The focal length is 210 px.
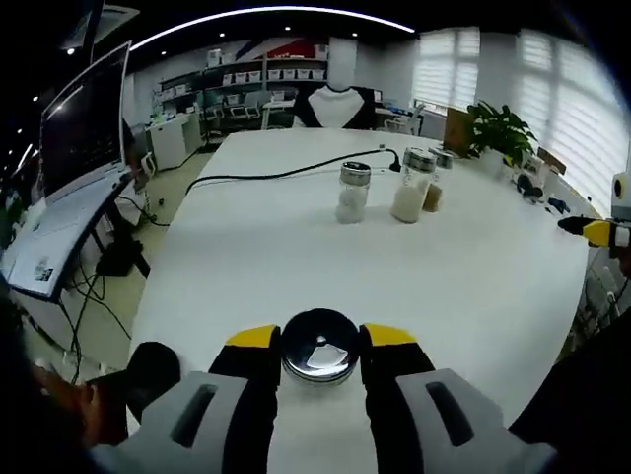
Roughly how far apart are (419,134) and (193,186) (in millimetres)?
2780

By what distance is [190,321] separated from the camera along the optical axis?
178 millimetres

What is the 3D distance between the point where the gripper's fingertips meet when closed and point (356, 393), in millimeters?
94

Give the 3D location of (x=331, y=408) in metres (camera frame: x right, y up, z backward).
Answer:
(0.008, -0.145, -0.129)

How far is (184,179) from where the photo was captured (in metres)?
2.187

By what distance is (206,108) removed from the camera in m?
2.530

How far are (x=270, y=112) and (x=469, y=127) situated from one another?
3.361 meters

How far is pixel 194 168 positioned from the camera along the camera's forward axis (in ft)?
8.106

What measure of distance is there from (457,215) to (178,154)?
3420 mm

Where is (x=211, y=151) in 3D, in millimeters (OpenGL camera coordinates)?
(-1920, 1446, -3020)

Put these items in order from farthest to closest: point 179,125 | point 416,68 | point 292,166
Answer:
point 416,68
point 179,125
point 292,166

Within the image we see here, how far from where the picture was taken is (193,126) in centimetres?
277.6

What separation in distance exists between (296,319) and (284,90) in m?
4.954

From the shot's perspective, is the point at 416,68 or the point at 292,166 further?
the point at 416,68

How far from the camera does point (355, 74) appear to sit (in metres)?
3.778

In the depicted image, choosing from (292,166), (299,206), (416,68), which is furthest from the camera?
(416,68)

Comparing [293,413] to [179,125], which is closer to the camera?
[293,413]

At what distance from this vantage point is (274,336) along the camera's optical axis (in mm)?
95

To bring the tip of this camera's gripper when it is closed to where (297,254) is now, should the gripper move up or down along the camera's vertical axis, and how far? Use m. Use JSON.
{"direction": "up", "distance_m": 0.026}

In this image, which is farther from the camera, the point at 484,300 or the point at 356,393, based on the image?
the point at 484,300

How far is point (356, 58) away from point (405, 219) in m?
5.278

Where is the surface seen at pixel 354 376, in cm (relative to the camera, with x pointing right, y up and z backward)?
(2.9, -12.7, -15.3)

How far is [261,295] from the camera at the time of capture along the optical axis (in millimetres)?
217

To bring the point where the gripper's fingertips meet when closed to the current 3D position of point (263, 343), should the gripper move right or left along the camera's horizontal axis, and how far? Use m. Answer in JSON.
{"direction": "left", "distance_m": 0.024}

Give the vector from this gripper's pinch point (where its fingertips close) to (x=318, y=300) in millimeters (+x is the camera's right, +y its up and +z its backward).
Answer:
(-1, -20, -93)

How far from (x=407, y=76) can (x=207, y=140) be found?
4106 mm

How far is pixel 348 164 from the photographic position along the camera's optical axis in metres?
0.292
